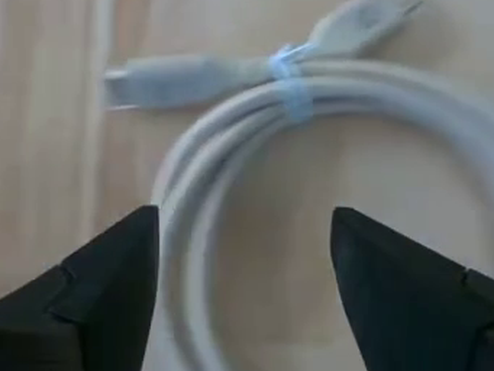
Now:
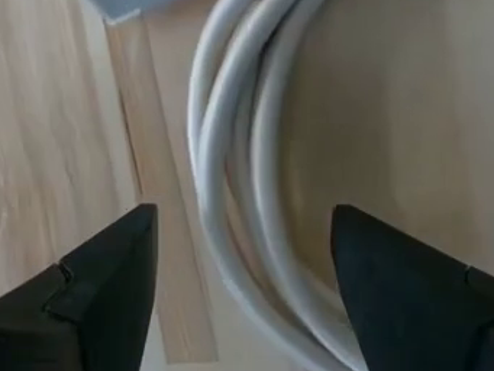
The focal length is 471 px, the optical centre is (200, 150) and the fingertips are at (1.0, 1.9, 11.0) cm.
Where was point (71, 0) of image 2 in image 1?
[84, 84]
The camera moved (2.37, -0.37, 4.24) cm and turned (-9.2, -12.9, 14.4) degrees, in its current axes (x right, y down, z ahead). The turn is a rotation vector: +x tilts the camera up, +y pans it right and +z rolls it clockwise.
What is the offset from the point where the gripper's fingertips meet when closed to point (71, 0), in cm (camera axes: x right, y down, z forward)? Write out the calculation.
In image 1: (84, 84)
Lens distortion: small
Corrected for the turn = (84, 84) rotated by (9.2, 12.9, -14.4) degrees = (167, 27)
Parallax in x = 167 − 71 = 96 px
Pixels from centre = 167 − 200 = -33 px
Depth = (focal length × move right − pixels from centre × move ahead) / parallax = (471 × 2.37 − (-33) × 4.24) / 96 = (1116.27 − (-139.92)) / 96 = 1256.19 / 96 = 13.1 cm
Right of the camera = (x − centre x) × depth / focal length = (71 − 200) × 13.1 / 471 = -3.6 cm
Down from the camera = (y − centre y) × depth / focal length = (0 − 150) × 13.1 / 471 = -4.2 cm
From the fingertips = (right, down, depth) − fingertips = (-3.6, -4.2, 13.1) − (1.0, 1.9, 11.0) = (-4.6, -6.1, 2.1) cm
Is that point where the fingertips would close? no
